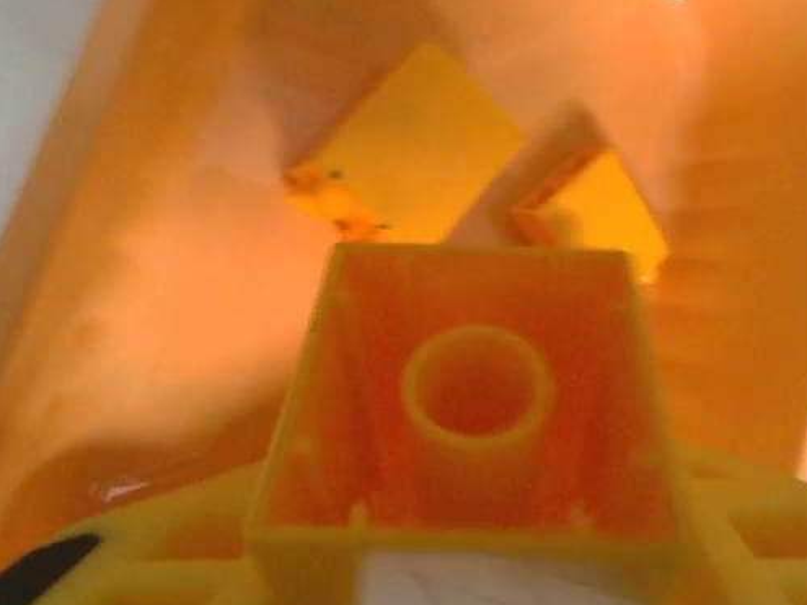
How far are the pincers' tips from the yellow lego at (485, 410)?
0.6 inches
